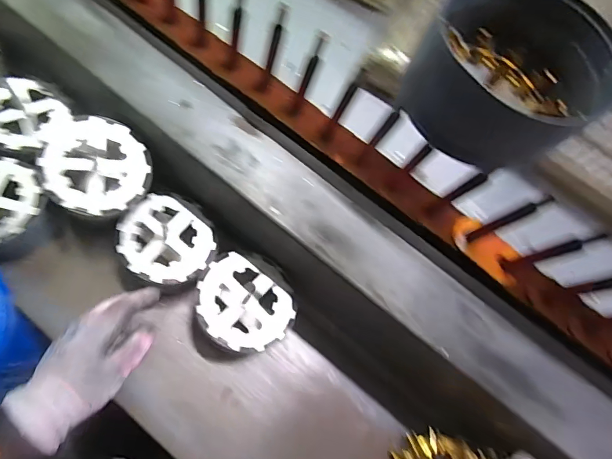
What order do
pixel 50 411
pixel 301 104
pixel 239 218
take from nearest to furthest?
pixel 50 411, pixel 301 104, pixel 239 218

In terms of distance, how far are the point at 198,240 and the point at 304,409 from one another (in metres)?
0.294

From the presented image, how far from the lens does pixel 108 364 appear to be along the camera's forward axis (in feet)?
1.141

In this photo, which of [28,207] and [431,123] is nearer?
[431,123]

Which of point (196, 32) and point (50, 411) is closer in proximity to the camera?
point (50, 411)

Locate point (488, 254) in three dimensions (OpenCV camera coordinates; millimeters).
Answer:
(205, 27, 508)

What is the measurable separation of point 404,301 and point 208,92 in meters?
0.359

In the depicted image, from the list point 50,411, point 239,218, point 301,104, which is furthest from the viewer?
point 239,218

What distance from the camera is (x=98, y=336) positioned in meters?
0.346

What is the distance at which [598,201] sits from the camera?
522mm

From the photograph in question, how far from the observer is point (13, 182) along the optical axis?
20.02 inches

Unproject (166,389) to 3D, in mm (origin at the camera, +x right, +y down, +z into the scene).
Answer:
(-195, 218, 550)

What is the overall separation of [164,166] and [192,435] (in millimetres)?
383

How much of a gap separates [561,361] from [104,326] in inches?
19.82

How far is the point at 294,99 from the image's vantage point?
1.614ft

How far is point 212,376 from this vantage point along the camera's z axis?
590 mm

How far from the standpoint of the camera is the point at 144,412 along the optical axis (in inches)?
21.19

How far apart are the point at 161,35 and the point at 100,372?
1.414ft

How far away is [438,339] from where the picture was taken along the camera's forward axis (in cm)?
50.7

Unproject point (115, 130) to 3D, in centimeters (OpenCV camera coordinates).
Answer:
(-25.6, -13.3, 50.4)

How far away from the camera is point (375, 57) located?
0.527 meters

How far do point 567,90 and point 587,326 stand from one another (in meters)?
0.288

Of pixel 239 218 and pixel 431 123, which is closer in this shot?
pixel 431 123
